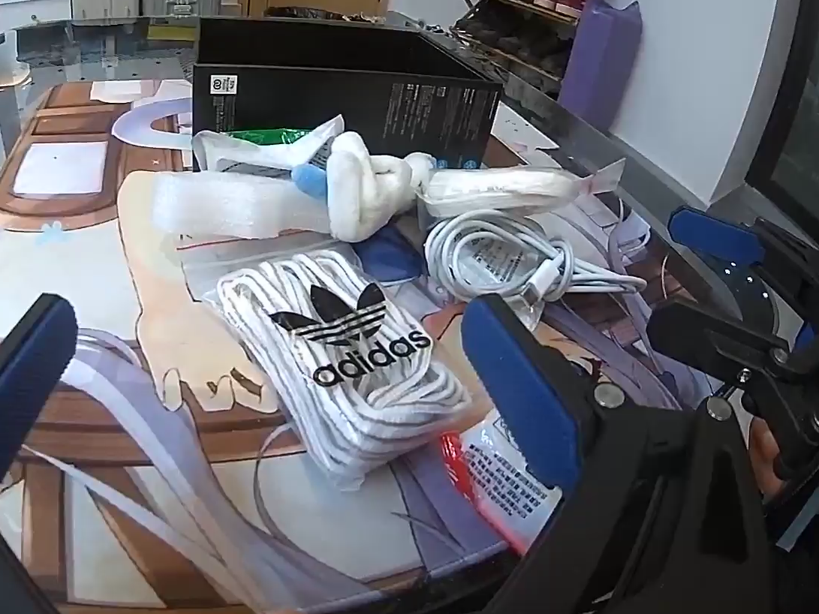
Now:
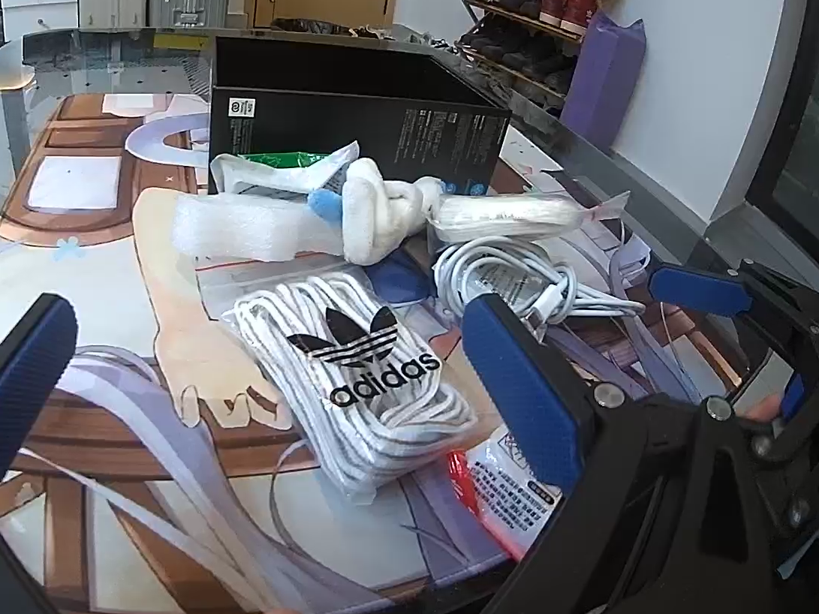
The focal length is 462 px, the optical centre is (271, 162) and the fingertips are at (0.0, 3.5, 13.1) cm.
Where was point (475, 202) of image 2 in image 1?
[465, 175]
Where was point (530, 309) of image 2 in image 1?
[525, 285]
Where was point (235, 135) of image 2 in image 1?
[218, 113]
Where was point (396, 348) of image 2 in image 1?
[385, 326]
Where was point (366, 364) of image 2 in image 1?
[353, 342]
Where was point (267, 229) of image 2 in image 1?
[248, 204]
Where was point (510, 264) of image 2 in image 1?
[504, 239]
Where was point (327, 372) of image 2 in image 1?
[311, 351]
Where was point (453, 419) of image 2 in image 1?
[445, 399]
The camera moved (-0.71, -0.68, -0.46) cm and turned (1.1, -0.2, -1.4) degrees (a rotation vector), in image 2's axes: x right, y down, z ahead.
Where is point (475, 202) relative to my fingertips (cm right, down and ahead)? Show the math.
Same point in image 1: (465, 175)
Lens distortion: too large to triangulate
Depth ≈ 20.1 cm
Right of the camera ≈ 9.6 cm
Down from the camera ≈ 1.8 cm
From the fingertips = (right, down, depth) − fingertips = (9.6, 1.8, 20.1) − (0.0, 3.5, 13.1) = (9.6, -1.7, 7.0) cm
Between the fingers? no
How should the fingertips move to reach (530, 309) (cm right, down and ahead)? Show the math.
Same point in image 1: (525, 285)
Lens distortion: too large to triangulate
Depth ≈ 17.0 cm
Right of the camera ≈ 11.2 cm
Down from the camera ≈ 6.4 cm
From the fingertips = (right, down, depth) − fingertips = (11.2, 6.4, 17.0) − (0.0, 3.5, 13.1) = (11.2, 2.9, 3.9) cm
Between the fingers? no
